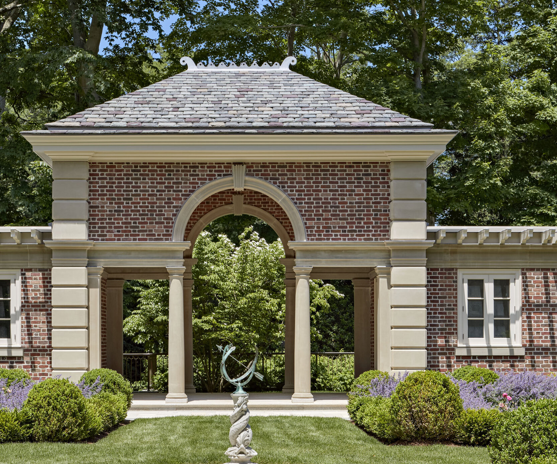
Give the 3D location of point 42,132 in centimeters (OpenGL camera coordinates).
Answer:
(-521, 219, -2019)

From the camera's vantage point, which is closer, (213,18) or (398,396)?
(398,396)

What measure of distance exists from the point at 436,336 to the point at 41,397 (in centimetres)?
957

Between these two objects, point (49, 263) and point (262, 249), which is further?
point (262, 249)

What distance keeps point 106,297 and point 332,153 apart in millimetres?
7813

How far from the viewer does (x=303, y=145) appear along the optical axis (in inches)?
821

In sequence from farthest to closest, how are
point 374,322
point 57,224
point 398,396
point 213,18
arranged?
point 213,18
point 374,322
point 57,224
point 398,396

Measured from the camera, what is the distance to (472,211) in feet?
113

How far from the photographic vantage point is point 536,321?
2200 cm

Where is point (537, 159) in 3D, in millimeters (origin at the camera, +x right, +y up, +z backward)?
(10557, 2961, -38240)

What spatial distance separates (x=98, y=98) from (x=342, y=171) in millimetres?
15010

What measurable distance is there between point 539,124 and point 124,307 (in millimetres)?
17642

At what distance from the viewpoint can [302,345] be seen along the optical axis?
2123cm

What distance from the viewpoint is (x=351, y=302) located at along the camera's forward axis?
39.3 metres

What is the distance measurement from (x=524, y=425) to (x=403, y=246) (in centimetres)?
1016

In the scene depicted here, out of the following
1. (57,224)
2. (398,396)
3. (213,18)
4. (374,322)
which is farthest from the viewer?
(213,18)

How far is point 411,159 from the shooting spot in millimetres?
21114

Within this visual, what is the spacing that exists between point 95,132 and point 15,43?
15.2 meters

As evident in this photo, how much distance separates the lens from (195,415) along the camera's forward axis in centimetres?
1990

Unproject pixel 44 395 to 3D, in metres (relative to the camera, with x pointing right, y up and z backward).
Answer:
(-4.06, -2.84, -16.06)

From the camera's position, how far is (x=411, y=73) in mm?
35752

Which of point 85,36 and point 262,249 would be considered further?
point 85,36

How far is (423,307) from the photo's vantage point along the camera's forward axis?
21.2m
